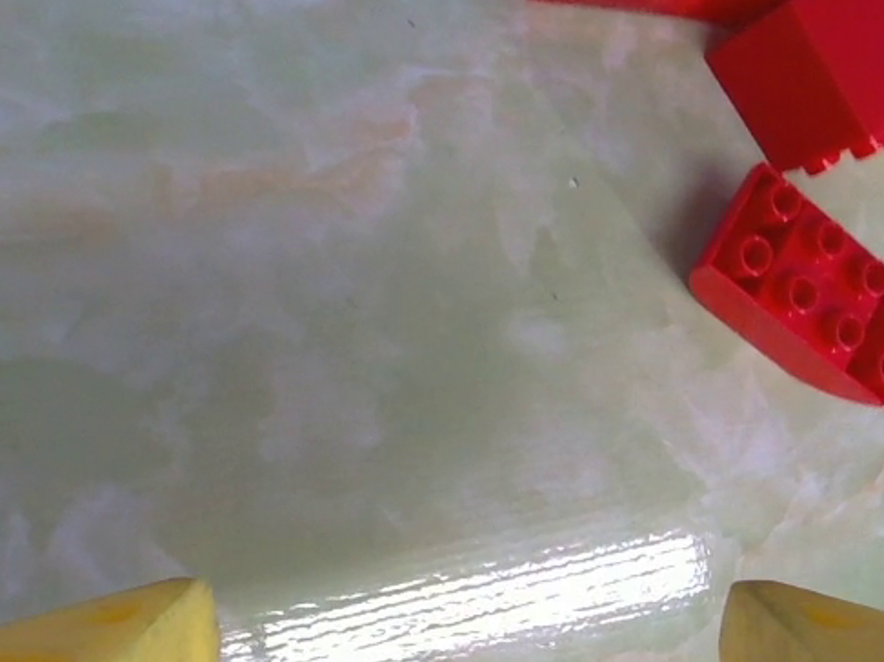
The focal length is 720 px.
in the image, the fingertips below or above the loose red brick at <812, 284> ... below
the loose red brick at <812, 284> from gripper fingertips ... 12.1 cm
